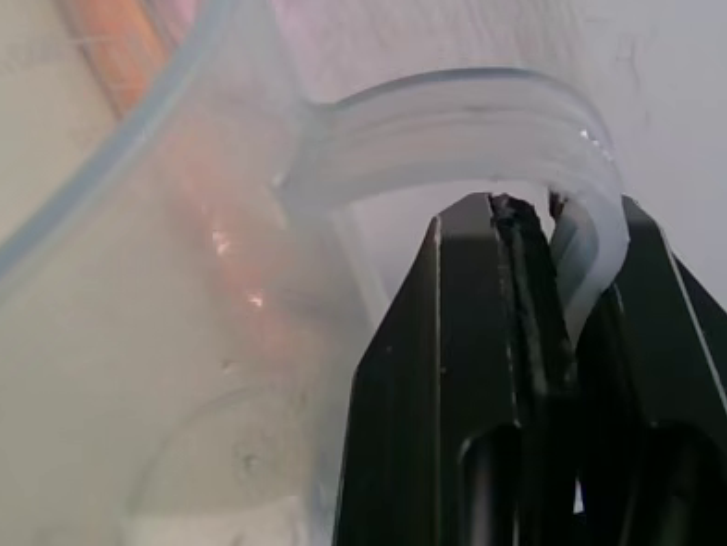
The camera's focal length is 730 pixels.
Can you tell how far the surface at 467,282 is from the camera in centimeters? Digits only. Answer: 6.7
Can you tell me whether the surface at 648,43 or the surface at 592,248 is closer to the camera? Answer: surface at 592,248
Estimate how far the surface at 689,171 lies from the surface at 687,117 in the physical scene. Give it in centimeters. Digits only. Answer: 5.1
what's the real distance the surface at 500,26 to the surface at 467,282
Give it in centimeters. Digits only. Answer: 53.8
